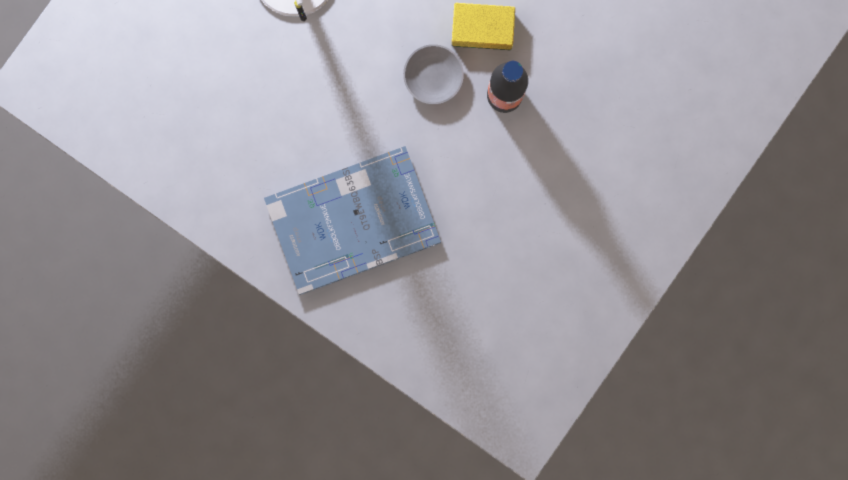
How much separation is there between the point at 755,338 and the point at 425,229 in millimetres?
1044

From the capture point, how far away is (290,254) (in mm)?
2347

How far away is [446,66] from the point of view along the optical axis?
2.381m

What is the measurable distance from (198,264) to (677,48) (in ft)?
3.975

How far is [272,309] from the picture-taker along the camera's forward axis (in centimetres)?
308.4

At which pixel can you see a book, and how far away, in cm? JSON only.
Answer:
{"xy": [352, 220], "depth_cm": 235.0}

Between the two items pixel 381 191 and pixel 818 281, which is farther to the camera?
pixel 818 281

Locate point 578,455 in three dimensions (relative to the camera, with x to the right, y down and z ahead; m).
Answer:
(0.332, 0.463, 3.063)

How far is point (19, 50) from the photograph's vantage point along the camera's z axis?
2389mm

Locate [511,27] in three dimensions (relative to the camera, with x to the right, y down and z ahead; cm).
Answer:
(14.4, -35.0, 234.8)

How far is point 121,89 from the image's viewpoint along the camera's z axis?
238.5 cm

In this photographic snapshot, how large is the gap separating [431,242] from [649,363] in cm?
90.6

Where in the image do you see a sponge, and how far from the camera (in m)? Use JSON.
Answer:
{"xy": [483, 26], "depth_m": 2.348}

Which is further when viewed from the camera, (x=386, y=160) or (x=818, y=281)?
(x=818, y=281)

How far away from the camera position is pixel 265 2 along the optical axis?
238.0 centimetres

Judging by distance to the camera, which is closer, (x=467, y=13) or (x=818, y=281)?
(x=467, y=13)

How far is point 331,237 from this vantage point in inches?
92.48

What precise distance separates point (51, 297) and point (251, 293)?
43.3 cm

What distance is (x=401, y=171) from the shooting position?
7.727ft
